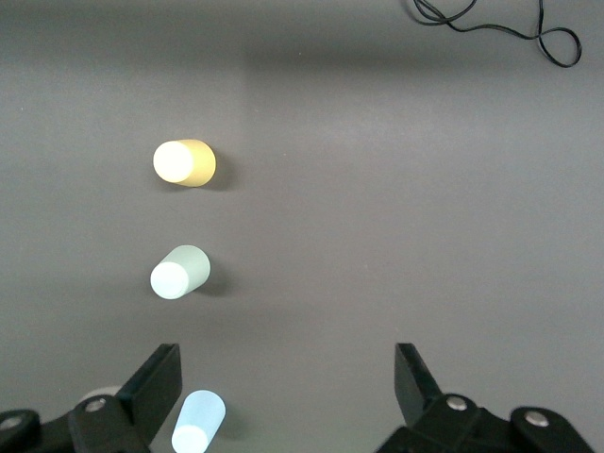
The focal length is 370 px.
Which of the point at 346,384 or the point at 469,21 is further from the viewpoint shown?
the point at 346,384

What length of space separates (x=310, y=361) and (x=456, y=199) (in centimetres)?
36.6

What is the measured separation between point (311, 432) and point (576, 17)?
79.7 cm

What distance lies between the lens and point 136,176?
0.584 metres

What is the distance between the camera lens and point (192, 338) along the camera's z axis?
624mm

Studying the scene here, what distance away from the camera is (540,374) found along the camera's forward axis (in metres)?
0.631

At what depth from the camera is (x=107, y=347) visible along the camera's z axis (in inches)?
24.70

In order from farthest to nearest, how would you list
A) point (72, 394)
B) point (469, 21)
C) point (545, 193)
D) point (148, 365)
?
point (72, 394), point (545, 193), point (469, 21), point (148, 365)

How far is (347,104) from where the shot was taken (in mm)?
566

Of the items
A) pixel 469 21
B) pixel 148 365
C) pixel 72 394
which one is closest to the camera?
pixel 148 365

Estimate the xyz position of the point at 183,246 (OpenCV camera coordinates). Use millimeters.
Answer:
(-198, 31, 597)

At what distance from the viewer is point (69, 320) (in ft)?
2.036

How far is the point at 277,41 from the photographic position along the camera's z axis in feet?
1.813

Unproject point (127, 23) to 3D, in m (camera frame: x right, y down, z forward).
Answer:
(-0.268, -0.311, 0.549)

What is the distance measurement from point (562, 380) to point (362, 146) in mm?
538

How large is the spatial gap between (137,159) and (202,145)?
11.4 centimetres

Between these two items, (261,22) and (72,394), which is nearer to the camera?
(261,22)

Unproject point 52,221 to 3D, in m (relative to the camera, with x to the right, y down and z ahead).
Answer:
(-0.415, -0.011, 0.596)

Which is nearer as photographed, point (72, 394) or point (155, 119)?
point (155, 119)

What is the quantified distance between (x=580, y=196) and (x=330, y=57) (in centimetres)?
46.0

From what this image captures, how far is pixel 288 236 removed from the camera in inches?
23.51

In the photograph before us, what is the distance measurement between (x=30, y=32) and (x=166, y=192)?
311 millimetres

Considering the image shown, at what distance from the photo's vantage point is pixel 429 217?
592 mm
